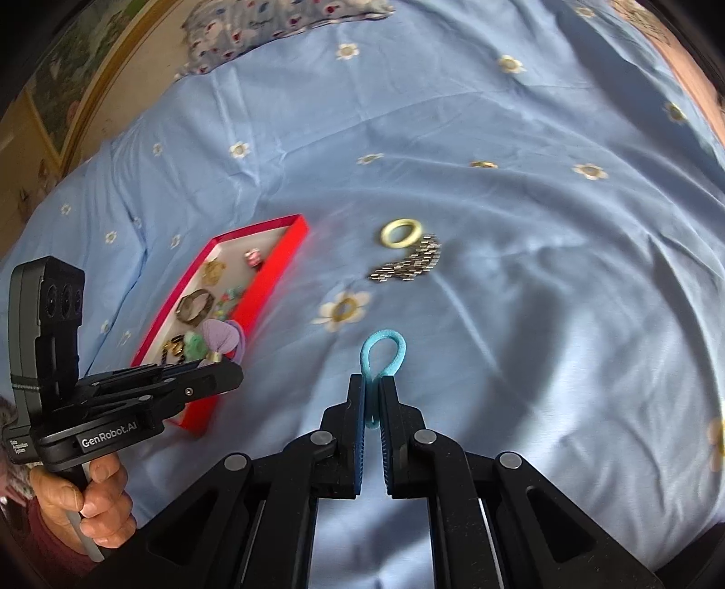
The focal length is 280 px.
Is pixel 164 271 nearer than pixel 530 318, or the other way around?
pixel 530 318

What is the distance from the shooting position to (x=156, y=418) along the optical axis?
103mm

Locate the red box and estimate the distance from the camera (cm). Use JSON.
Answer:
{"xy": [271, 281], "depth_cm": 29.9}

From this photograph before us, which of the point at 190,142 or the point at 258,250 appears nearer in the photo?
the point at 258,250

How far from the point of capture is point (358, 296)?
24.4 centimetres

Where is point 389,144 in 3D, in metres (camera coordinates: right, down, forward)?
(0.037, -0.285, 0.418)

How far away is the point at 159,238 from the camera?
0.690 meters

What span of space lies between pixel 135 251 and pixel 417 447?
40.73 inches

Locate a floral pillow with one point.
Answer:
(271, 22)

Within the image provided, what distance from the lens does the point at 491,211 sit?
0.754ft

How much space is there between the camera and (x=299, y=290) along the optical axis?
280 mm

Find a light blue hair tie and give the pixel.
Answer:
[383, 354]

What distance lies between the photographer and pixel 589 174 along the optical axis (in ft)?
0.724

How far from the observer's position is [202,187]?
0.574 meters

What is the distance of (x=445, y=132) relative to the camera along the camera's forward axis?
1.227ft

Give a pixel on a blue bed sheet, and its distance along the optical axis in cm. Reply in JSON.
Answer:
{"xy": [543, 271], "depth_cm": 17.8}

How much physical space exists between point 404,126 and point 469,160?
172 mm

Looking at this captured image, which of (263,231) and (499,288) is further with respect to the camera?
(263,231)

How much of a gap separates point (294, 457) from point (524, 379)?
0.124 metres

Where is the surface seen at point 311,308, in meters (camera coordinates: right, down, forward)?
(-0.053, -0.002, 0.255)
